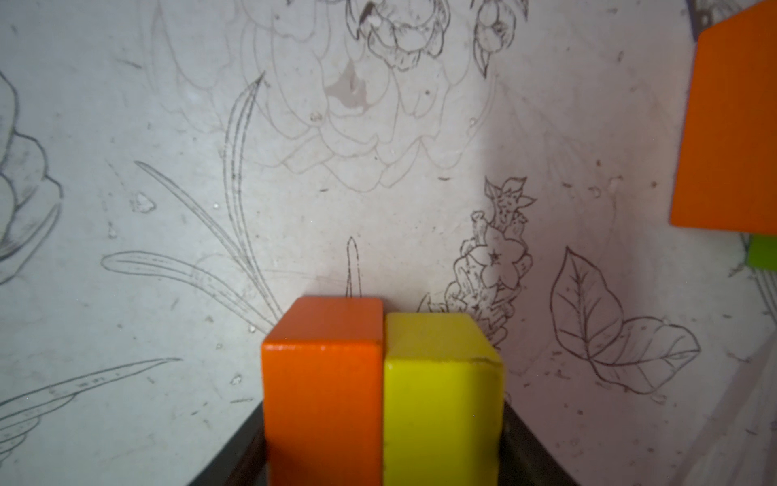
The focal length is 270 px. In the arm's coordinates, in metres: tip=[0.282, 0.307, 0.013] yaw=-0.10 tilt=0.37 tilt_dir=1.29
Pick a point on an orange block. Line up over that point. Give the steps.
Orange block: pixel (324, 391)
Going straight down, the gripper lands at: (382, 394)
Error right in the picture ≈ -0.017 m
Error up in the picture ≈ 0.017 m
Picture right, in the arm's axes = (cos(yaw), sin(yaw)) = (cos(-0.10), sin(-0.10)) = (0.995, -0.100)
Picture up, in the arm's axes = (-sin(yaw), cos(yaw)) = (0.100, 0.995)
Move = error right · picture right + error up · picture up = -0.017 · (0.995, -0.100) + 0.017 · (0.100, 0.995) = (-0.015, 0.019) m
Goal = tip + move = (0.282, 0.307) + (-0.015, 0.019) = (0.267, 0.326) m
Distance to move = √((-0.015)² + 0.019²) = 0.024 m
Lined up before the move (within 0.02 m)? 0.024 ≥ 0.02, so no
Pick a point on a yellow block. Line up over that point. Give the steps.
Yellow block: pixel (441, 400)
Going straight down, the gripper lands at: (382, 394)
Error right in the picture ≈ 0.013 m
Error up in the picture ≈ 0.014 m, after correcting for the viewing angle (in raw pixels, the point is below the landing spot)
Picture right, in the arm's axes = (cos(yaw), sin(yaw)) = (cos(-0.10), sin(-0.10)) = (0.995, -0.100)
Picture up, in the arm's axes = (-sin(yaw), cos(yaw)) = (0.100, 0.995)
Move = error right · picture right + error up · picture up = 0.013 · (0.995, -0.100) + 0.014 · (0.100, 0.995) = (0.014, 0.013) m
Goal = tip + move = (0.282, 0.307) + (0.014, 0.013) = (0.296, 0.320) m
Distance to move = √(0.014² + 0.013²) = 0.019 m
Lined up before the move (within 0.02 m)? 0.019 < 0.02, so yes
